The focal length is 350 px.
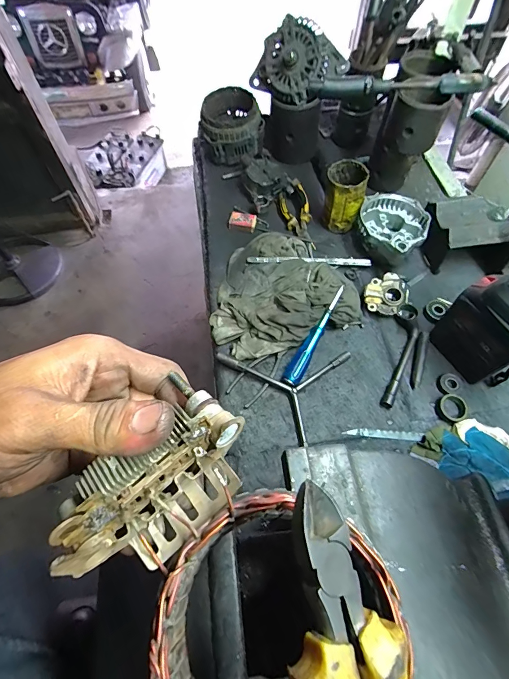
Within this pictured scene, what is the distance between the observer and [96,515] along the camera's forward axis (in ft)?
0.484

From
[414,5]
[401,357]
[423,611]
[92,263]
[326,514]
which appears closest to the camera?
[326,514]

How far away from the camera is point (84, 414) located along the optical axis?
0.154 m

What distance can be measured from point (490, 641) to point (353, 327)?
1.486 ft

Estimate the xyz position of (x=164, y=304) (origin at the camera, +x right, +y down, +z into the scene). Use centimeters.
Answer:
(-45.3, -17.6, 175.9)

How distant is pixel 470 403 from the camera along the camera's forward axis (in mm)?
552

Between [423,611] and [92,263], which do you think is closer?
[423,611]

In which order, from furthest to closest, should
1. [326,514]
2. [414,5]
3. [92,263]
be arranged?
[92,263]
[414,5]
[326,514]

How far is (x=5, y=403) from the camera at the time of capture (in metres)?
0.143

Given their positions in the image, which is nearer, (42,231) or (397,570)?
(397,570)

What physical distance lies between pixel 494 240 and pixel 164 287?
146.7 cm

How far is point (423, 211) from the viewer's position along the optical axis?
2.193 feet

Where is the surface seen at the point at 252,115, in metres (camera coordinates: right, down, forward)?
(-0.004, -0.487, 0.765)

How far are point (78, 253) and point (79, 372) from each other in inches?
77.92

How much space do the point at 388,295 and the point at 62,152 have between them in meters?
1.667

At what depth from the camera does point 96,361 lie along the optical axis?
0.599 ft

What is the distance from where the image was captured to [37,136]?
1476 millimetres

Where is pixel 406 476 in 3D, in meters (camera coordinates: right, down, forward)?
(0.111, 0.100, 0.258)

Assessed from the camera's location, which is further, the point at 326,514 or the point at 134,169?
the point at 134,169

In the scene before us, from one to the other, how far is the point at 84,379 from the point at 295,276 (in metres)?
0.519

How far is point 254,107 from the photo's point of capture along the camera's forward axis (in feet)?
2.478

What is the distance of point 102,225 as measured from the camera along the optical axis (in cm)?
196.9

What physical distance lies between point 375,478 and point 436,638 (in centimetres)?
9.0
